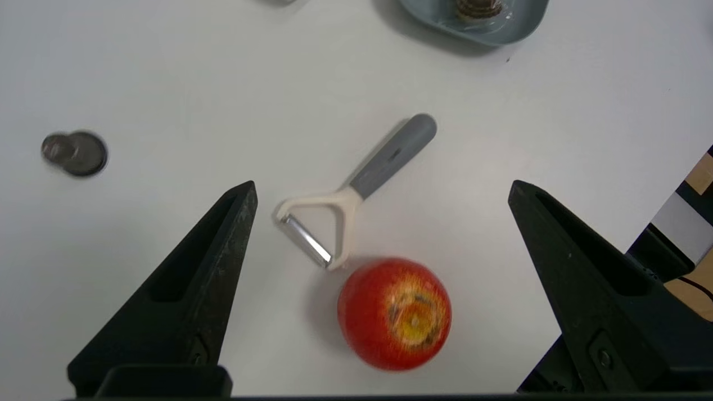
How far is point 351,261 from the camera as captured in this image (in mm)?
294

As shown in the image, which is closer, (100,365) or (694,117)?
(100,365)

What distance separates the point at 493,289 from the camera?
0.30m

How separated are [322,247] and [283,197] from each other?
0.168ft

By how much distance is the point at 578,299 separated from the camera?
0.290ft

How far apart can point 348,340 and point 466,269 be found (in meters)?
0.12

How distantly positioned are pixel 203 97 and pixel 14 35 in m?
0.15

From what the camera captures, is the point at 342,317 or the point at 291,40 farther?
the point at 291,40

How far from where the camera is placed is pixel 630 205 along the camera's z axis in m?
0.32

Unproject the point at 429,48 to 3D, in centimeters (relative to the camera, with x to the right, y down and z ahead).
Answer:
(6.3, -13.1, 31.1)

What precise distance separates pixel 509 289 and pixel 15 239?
390 millimetres

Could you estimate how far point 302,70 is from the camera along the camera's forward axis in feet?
0.98

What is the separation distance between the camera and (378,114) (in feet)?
0.99

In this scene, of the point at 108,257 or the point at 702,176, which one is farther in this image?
the point at 702,176

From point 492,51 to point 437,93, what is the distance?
64 millimetres

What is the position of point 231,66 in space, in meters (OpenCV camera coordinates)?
(-0.101, -0.108, 0.292)

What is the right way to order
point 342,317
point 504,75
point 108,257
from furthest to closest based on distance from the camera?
1. point 504,75
2. point 108,257
3. point 342,317

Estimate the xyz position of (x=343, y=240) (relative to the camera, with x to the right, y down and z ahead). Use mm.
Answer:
(-10, 32, 289)

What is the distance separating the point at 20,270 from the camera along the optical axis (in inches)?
10.52

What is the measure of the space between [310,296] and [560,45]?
1.020 feet

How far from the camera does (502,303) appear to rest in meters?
0.30

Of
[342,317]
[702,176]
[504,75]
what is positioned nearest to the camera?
[342,317]

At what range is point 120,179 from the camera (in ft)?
0.91
